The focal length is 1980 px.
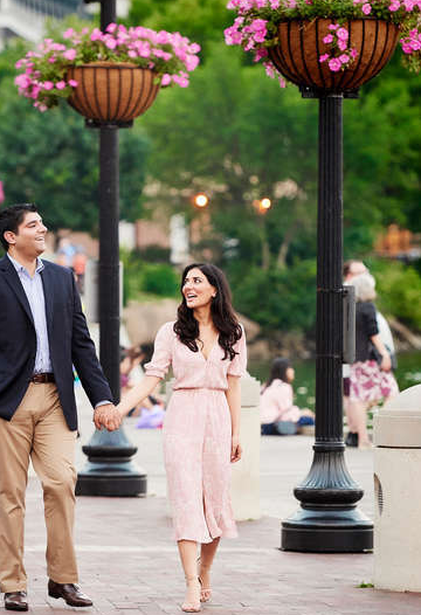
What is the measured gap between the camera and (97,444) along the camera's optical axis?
54.0ft

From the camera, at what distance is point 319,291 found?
12.5m

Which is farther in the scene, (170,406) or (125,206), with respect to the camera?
(125,206)

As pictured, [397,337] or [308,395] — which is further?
[397,337]

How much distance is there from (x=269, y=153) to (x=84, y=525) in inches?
1883

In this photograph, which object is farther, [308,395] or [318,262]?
[308,395]

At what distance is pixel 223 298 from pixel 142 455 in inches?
438

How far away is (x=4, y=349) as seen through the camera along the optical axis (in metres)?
9.92

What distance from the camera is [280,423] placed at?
2372 cm

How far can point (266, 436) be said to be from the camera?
23541mm

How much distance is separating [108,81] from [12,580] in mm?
6938

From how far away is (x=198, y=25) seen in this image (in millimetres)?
63205

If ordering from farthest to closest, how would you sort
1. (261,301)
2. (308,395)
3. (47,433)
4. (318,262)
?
1. (261,301)
2. (308,395)
3. (318,262)
4. (47,433)

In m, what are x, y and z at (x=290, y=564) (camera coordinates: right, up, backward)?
(0.48, -1.53, -11.82)

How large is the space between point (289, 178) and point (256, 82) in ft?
10.3

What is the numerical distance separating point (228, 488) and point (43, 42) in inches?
270

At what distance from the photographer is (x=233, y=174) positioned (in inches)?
2458

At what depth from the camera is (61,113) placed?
69.1 meters

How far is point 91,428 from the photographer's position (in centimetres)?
2326

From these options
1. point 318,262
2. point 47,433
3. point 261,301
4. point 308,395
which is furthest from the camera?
point 261,301

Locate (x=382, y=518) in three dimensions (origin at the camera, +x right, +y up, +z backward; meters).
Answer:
(0.94, -1.15, -10.79)

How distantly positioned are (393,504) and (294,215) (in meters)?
51.3

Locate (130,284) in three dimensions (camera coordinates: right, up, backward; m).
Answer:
(-2.54, 0.72, -62.73)
